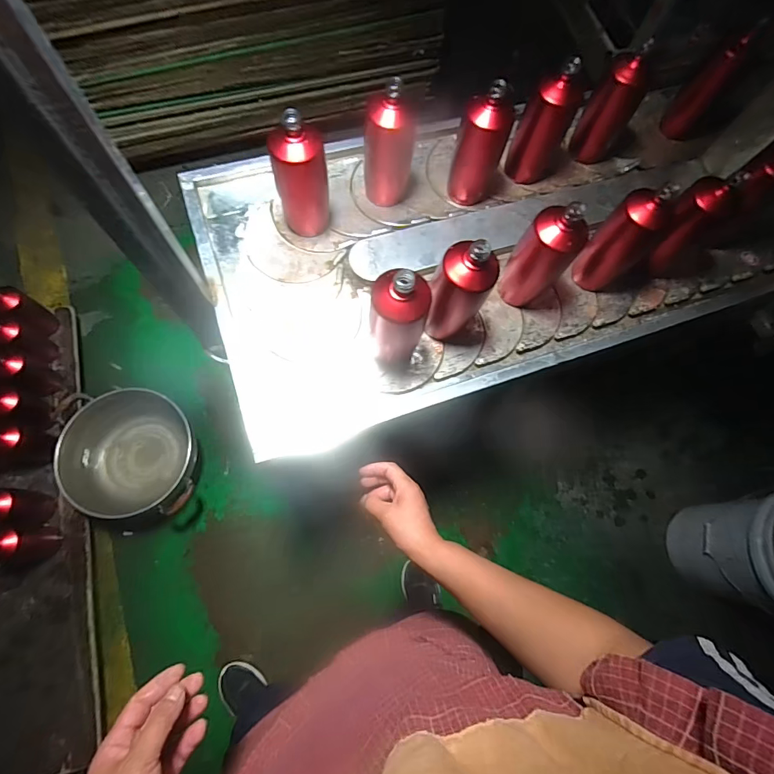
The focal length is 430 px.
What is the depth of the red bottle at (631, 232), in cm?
68.8
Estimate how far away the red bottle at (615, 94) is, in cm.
76.0
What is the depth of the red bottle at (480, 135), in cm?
70.9
